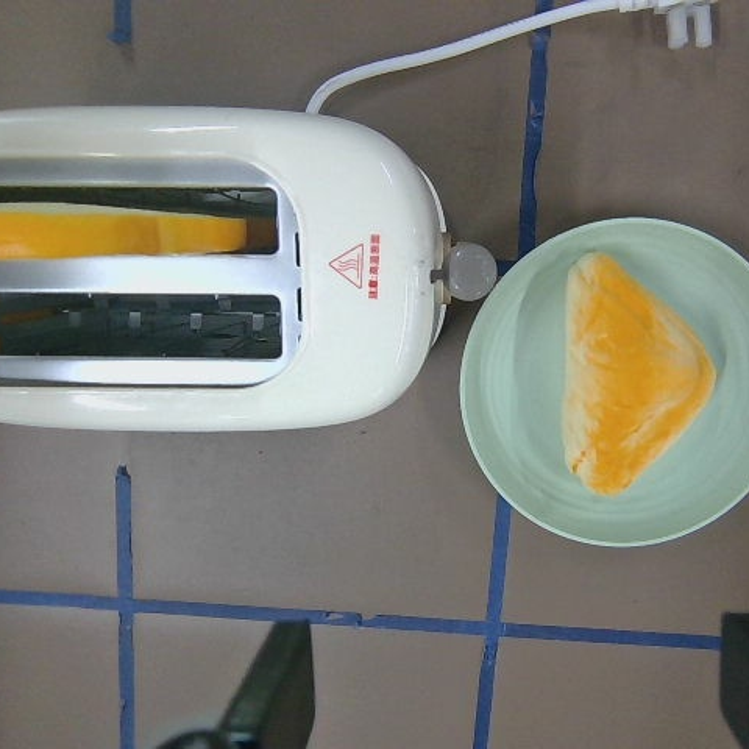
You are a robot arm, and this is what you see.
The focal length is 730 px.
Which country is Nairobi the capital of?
Kenya

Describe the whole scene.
A white two-slot toaster lies at the left with a yellow-orange piece of what looks like bread in one slot, and a pale green plate holding a triangular piece of bread sits to its right. They rest on a brown surface marked with lines of blue tape. A white power cord with a plug runs along the top, and dark gripper parts show at the bottom edge.

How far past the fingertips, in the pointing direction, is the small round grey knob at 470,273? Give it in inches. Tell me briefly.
Around 6.2 inches to go.

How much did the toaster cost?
Can't tell from the photo.

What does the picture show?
It shows a white toaster with something in one slot, next to a light green plate with a triangular piece of bread on a brown, blue-taped surface.

